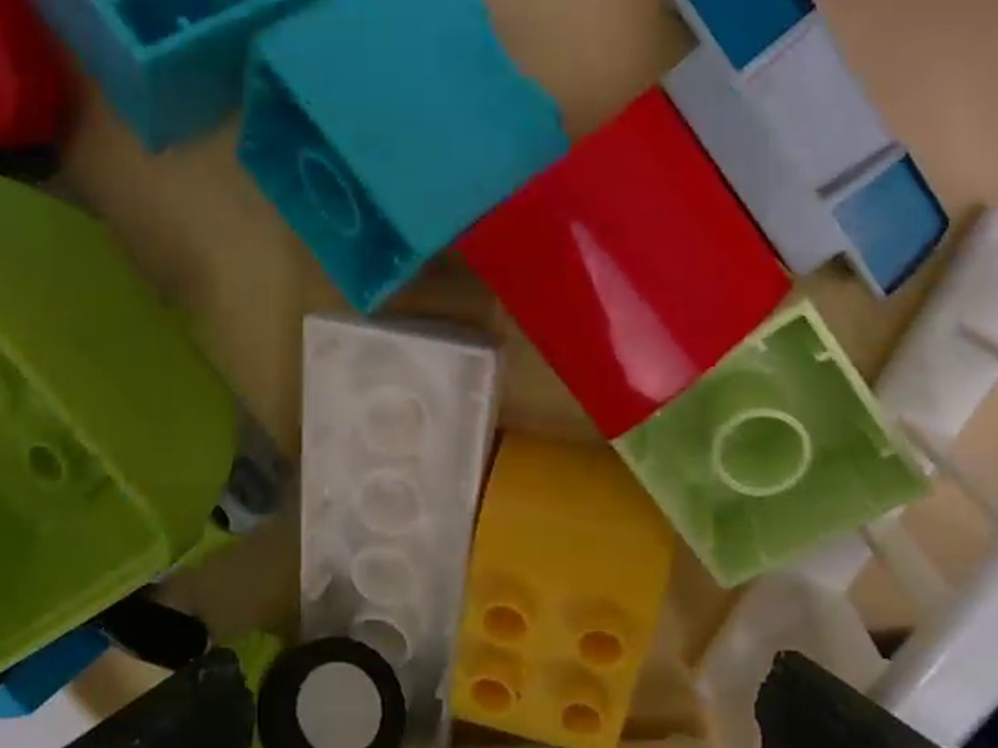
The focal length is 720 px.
To land the fingertips on the red block at pixel column 628, row 259, translate the gripper 1 inch right, 2 inches up and 1 inch forward.
The distance from the fingertips to the yellow block at pixel column 566, row 590 is 1 inch.
In this image, the white brick sits on the gripper's left.
The up/down move of the end effector in its own frame that lines it up with the dark-rimmed wheel is 1 inch down.
The camera sees the dark-rimmed wheel at a depth of 5 inches.
To reach the dark-rimmed wheel, the hand has to go left.
For the tool tip to get to the teal block at pixel column 398, row 132, move it 0 inches left, 3 inches up and 1 inch forward.
The gap between the jaw tips and the smaller light-green block at pixel column 774, row 442 is about 2 inches.
